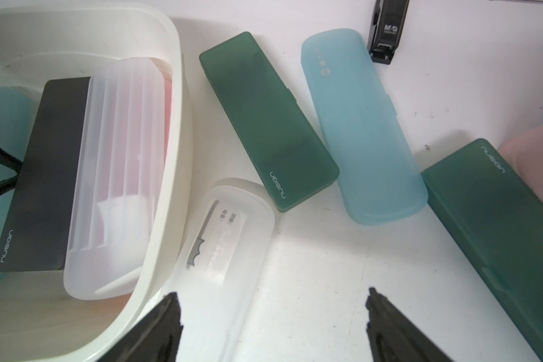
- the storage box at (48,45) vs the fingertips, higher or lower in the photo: higher
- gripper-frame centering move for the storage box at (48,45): left 24.7 cm; up 10.7 cm
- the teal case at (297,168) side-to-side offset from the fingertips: right 2.6 cm
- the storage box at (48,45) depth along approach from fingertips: 21.3 cm
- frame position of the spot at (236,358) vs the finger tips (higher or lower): lower
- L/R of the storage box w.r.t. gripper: left
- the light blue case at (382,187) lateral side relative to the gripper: right
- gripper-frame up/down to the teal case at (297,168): up 0.5 cm
